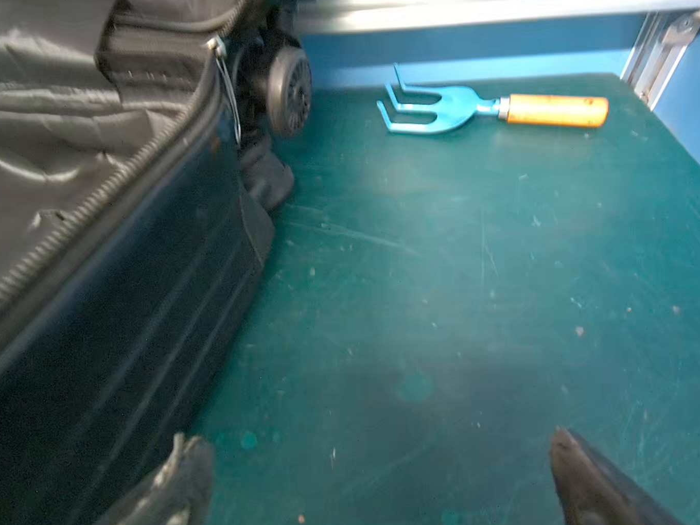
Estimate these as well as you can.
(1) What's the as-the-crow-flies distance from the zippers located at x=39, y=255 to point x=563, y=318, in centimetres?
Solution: Approximately 23.2 cm.
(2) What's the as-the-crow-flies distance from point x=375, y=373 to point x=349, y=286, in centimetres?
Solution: Approximately 5.7 cm.
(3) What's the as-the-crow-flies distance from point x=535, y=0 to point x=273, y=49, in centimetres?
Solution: Approximately 26.4 cm.
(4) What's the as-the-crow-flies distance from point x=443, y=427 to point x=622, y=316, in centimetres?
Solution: Approximately 12.5 cm.
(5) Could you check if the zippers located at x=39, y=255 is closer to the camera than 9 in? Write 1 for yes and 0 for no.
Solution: 1
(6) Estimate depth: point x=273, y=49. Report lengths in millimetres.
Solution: Roughly 212 mm from the viewpoint.
